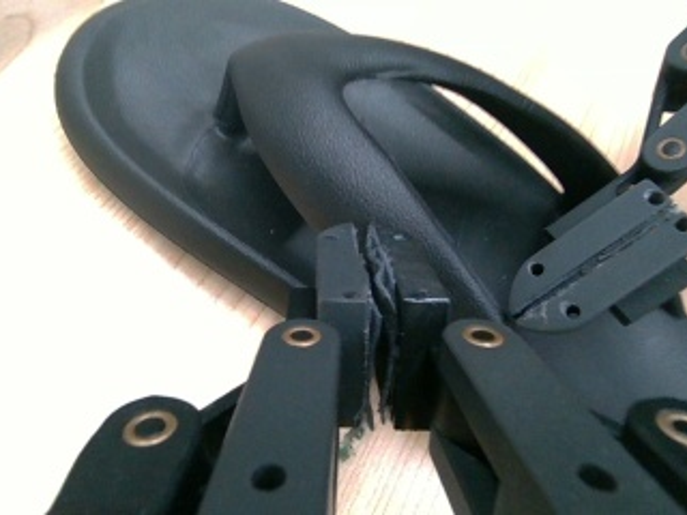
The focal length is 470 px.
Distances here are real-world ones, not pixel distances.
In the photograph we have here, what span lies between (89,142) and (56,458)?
0.292ft

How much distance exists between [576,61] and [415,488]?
0.24 meters

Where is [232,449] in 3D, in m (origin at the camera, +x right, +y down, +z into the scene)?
(-0.012, 0.021, 0.050)

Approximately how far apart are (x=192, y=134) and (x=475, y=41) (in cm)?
16.8

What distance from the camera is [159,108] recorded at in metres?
0.15

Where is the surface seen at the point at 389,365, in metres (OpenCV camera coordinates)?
(0.008, 0.019, 0.080)

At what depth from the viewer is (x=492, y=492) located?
64 mm

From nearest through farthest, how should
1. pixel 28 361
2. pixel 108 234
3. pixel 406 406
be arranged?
1. pixel 406 406
2. pixel 28 361
3. pixel 108 234

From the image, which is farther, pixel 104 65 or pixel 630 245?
pixel 104 65

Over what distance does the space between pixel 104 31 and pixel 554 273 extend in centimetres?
15.5

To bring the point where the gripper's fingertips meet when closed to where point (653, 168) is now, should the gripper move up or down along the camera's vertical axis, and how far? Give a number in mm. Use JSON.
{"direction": "up", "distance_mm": 21}

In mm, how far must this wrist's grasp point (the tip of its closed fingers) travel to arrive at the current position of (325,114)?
37

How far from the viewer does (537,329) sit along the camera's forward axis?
0.11 metres

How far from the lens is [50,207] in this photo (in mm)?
141

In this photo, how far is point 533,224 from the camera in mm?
162

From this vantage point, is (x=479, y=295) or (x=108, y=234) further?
(x=108, y=234)

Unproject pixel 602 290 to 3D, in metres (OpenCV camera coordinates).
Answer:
(0.056, 0.007, 0.104)

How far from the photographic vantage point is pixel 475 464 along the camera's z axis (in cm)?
7.0

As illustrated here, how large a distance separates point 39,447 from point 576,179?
17.9cm

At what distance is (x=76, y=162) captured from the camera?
0.489 feet

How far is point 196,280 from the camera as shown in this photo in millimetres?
148

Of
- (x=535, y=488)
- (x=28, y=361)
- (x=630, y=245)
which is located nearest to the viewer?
(x=535, y=488)

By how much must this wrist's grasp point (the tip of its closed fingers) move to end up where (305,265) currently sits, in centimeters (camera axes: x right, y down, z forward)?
(-1.4, 0.0, 1.7)

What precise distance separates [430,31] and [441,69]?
4.85 inches

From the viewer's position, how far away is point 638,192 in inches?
4.07

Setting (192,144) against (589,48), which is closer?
(192,144)

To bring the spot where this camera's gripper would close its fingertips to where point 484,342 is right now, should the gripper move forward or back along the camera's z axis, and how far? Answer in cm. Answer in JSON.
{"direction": "back", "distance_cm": 4.1}
